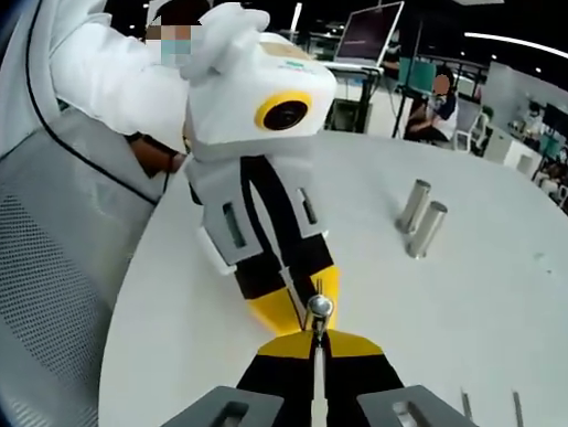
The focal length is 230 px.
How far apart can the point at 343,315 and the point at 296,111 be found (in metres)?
0.150

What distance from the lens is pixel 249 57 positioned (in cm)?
8.6

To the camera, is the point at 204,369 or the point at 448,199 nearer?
the point at 204,369

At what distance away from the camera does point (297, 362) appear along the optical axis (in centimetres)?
7.7

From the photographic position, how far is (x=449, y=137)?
1799 millimetres

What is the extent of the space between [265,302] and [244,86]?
0.107 m

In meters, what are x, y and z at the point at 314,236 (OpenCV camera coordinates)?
(0.019, 0.015, 0.146)

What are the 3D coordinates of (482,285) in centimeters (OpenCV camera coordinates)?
(22.1, 7.8, 18.4)

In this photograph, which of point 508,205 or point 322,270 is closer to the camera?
point 322,270

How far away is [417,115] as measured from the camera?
1.893 m

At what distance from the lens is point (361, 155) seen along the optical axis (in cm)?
43.4

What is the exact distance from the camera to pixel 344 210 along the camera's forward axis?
11.14 inches

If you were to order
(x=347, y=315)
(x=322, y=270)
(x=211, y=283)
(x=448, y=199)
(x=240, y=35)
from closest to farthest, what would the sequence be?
(x=240, y=35)
(x=322, y=270)
(x=347, y=315)
(x=211, y=283)
(x=448, y=199)

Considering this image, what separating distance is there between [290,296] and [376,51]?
0.681 meters

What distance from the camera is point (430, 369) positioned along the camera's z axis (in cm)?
12.4

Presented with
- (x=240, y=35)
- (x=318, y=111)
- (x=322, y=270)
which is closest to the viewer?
(x=240, y=35)

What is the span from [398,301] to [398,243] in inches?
3.16

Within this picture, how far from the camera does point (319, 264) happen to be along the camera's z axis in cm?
14.0

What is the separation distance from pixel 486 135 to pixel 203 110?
12.016 feet

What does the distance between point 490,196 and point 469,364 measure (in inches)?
16.11

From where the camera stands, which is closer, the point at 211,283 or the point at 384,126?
the point at 211,283

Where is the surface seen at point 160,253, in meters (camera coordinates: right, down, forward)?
(-0.127, 0.038, 0.214)

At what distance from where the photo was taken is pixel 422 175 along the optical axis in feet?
1.271
